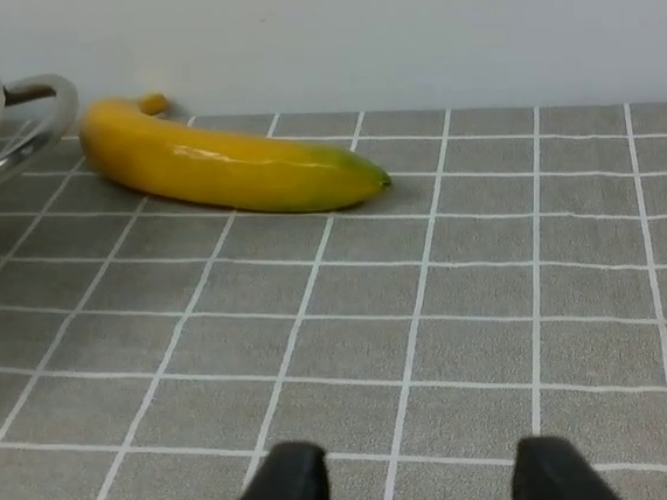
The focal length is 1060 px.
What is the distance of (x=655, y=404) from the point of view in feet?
1.159

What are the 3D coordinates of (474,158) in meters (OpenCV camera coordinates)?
(0.070, -0.046, 0.522)

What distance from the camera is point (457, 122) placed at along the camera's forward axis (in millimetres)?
557

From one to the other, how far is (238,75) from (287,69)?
2.7 cm

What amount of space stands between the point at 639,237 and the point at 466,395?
12.3 cm

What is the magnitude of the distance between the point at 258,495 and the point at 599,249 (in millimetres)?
358

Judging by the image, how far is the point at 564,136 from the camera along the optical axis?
530 millimetres

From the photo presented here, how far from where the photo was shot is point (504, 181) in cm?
50.0

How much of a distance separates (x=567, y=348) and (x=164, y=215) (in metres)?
0.211

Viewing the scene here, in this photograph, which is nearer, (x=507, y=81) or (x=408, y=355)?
(x=408, y=355)

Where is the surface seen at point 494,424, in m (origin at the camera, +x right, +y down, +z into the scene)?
(0.054, 0.059, 0.356)

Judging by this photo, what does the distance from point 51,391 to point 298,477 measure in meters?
0.315

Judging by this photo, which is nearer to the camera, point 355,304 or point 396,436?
point 396,436

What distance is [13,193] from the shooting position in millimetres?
542

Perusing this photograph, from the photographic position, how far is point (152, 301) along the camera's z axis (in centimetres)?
44.6

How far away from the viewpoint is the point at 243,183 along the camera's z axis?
0.478m

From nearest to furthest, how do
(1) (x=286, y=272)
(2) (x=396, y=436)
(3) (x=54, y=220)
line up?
(2) (x=396, y=436), (1) (x=286, y=272), (3) (x=54, y=220)

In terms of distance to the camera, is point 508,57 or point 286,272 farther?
point 508,57

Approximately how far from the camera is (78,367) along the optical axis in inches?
16.26

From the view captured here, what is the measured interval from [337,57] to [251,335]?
0.197m

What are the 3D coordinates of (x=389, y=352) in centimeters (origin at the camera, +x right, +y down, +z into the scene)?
(2.1, 3.8, 39.7)

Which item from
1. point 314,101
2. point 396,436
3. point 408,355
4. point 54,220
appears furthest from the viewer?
point 314,101

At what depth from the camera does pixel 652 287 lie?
1.349 feet
